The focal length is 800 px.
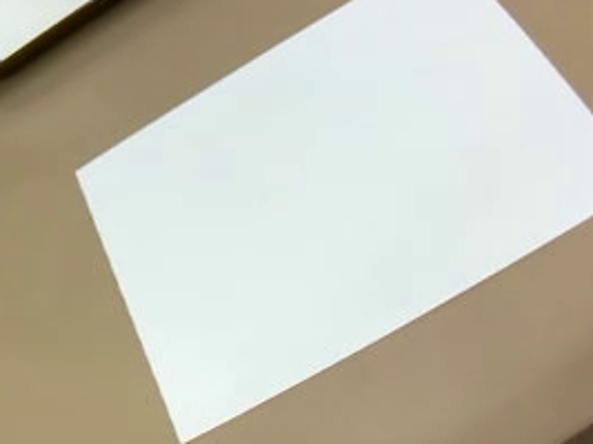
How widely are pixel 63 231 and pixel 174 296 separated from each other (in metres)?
0.100

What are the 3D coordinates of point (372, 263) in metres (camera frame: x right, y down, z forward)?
(0.042, 0.022, 0.442)

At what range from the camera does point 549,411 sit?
382 millimetres

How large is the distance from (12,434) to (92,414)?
0.192ft

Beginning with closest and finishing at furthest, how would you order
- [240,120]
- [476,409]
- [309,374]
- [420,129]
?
[476,409] < [309,374] < [420,129] < [240,120]

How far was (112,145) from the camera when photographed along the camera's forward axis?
1.741 feet

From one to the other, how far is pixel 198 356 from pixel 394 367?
11.2cm

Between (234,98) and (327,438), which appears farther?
(234,98)

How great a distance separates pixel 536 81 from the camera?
0.459m

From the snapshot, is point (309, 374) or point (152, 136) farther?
point (152, 136)

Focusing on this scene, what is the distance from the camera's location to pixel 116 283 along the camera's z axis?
19.05 inches

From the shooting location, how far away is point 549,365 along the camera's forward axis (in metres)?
0.392

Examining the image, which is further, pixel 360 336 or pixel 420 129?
pixel 420 129

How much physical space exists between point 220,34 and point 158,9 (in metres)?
0.062

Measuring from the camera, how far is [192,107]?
20.62 inches

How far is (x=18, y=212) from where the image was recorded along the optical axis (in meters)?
0.532

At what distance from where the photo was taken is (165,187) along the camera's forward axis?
50.3cm

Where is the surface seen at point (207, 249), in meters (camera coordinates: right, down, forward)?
(-0.053, 0.016, 0.476)

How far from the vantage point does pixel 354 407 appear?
1.350ft

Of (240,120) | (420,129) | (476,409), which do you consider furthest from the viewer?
(240,120)

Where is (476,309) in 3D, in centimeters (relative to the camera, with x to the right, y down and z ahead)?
(9.6, 4.5, 41.5)

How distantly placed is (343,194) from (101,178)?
16.7 cm

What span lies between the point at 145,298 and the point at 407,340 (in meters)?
0.161
